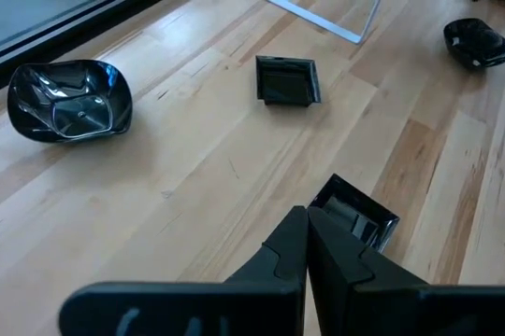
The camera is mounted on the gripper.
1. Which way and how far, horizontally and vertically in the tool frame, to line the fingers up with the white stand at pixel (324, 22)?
In the gripper frame, pointing the fingers straight at the white stand at pixel (324, 22) calls for a shift of 1.7 inches to the right and 4.0 inches up.
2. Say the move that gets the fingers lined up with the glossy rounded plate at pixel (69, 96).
Slide 7.3 inches to the left and 1.1 inches up.
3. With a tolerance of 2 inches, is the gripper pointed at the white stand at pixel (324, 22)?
no
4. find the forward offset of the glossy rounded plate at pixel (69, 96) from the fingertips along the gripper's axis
About 6.1 inches, forward only.
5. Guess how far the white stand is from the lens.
It's 15.2 inches away.
